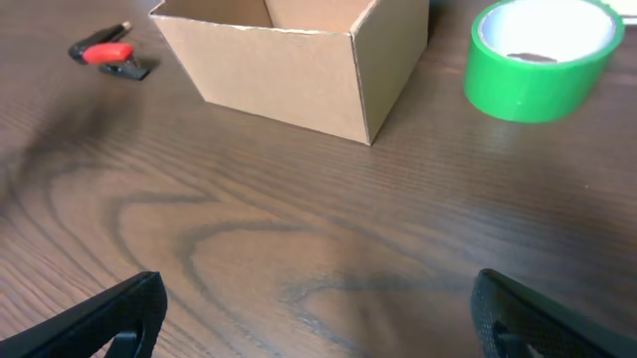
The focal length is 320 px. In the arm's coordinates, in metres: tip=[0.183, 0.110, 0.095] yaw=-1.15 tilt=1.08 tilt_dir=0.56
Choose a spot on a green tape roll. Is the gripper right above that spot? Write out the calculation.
Green tape roll: pixel (544, 41)
Spot straight below the gripper: (362, 352)
Gap right in the picture ≈ 0.167 m
Gap up in the picture ≈ 0.218 m
Picture right, in the arm's axes = (cos(yaw), sin(yaw)) = (cos(-1.15), sin(-1.15)) = (0.408, -0.913)
Picture up, in the arm's axes = (-sin(yaw), cos(yaw)) = (0.913, 0.408)
Move = gap right × picture right + gap up × picture up = 0.167 × (0.408, -0.913) + 0.218 × (0.913, 0.408) = (0.267, -0.064) m
Goal = tip + move = (0.183, 0.110) + (0.267, -0.064) = (0.450, 0.046) m
Length of the move = √(0.267² + (-0.064)²) = 0.275 m
Lined up (within 0.02 m)? 0.275 ≥ 0.02, so no
